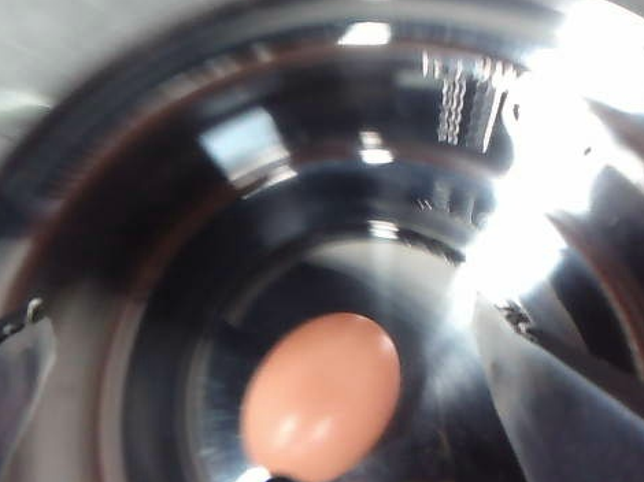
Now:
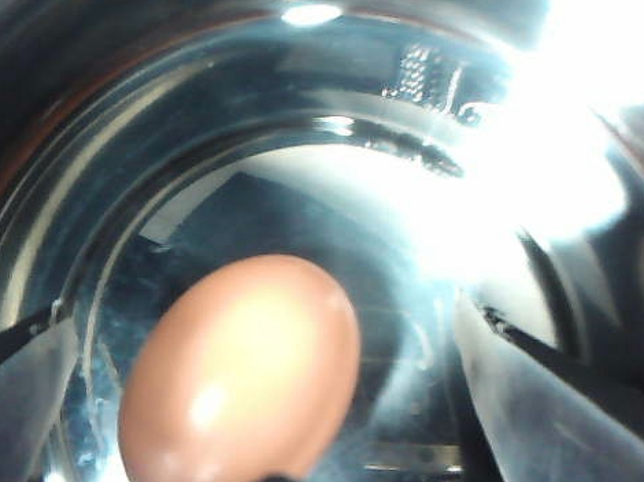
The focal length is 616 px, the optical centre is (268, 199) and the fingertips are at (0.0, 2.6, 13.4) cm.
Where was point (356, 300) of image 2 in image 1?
[398, 346]
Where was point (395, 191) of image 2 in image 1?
[425, 276]
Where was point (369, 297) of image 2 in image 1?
[406, 346]
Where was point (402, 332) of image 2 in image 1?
[429, 371]
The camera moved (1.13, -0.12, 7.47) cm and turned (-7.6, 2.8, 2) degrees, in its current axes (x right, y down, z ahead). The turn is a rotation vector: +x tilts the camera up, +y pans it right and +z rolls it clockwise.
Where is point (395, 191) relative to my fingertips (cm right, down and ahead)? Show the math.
Same point in image 1: (425, 276)
Lens distortion: small
Corrected for the turn = (425, 276) rotated by (7.6, -2.8, -2) degrees = (393, 189)
Parallax in x = 393 - 395 = -2 px, too small to triangulate
Depth: about 17.6 cm
Right of the camera = (x - centre x) * depth / focal length = (395 - 268) * 17.6 / 616 = 3.6 cm
Down from the camera = (y - centre y) * depth / focal length = (191 - 199) * 17.6 / 616 = -0.2 cm
From the fingertips = (right, down, depth) - fingertips = (3.6, -0.2, 17.6) - (0.0, 2.6, 13.4) = (3.6, -2.8, 4.2) cm
Between the fingers? no
